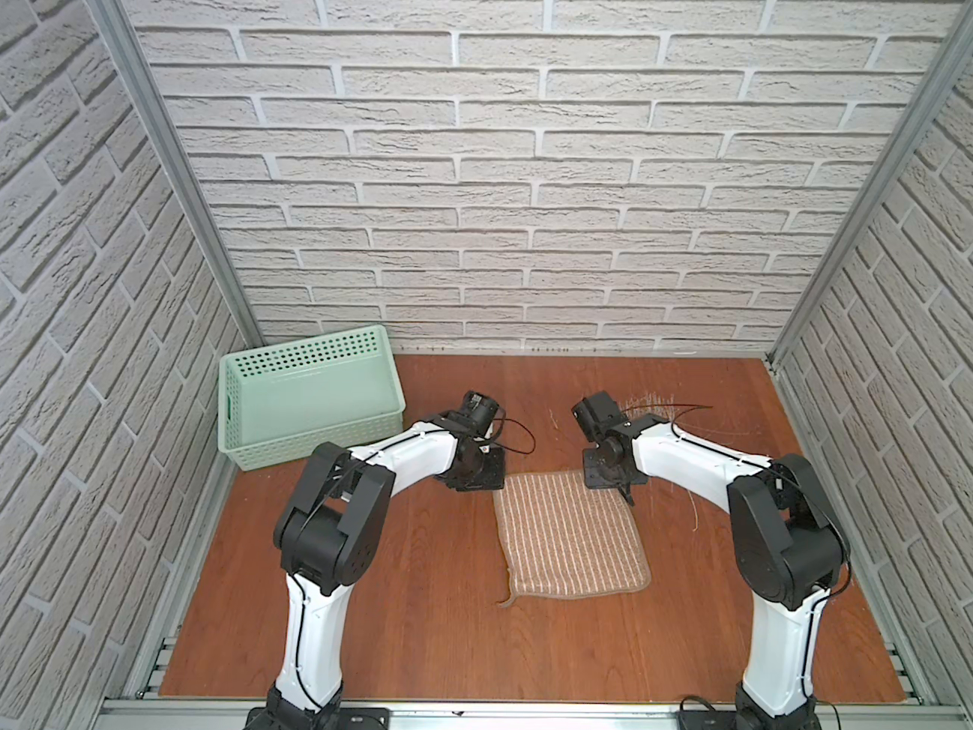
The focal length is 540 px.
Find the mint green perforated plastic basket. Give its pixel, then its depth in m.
(270, 403), 1.158 m
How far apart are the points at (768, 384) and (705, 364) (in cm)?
13.9
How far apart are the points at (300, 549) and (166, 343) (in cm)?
56.7
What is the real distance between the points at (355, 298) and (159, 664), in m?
0.74
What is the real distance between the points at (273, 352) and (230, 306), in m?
0.13
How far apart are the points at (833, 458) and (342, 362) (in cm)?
104.0
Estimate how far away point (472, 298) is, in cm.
116.0
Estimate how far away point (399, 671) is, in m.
0.82
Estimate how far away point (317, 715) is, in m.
0.64
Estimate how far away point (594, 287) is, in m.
1.14
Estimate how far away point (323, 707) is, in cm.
64.9
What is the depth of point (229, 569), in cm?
91.8
